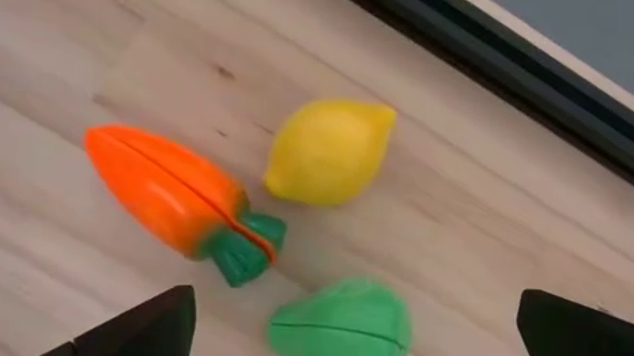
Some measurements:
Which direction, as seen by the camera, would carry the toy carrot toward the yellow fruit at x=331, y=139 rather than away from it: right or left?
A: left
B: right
B
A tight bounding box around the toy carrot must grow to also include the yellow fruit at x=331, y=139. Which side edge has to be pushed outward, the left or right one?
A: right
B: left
A
